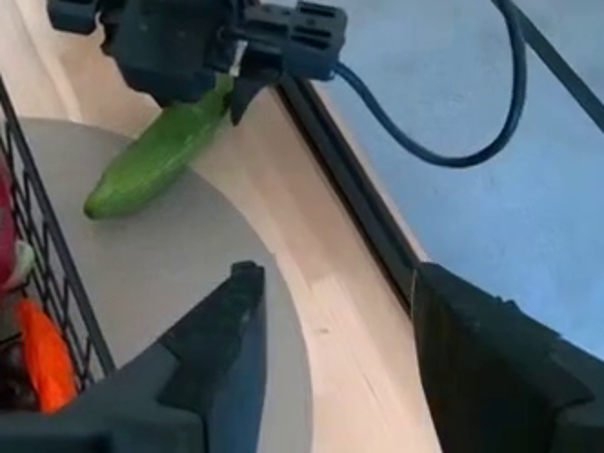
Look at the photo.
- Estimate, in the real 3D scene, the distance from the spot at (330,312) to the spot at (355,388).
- Around 5.2 cm.
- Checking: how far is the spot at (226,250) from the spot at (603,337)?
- Around 120.5 cm.
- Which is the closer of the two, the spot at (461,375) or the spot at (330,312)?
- The spot at (461,375).
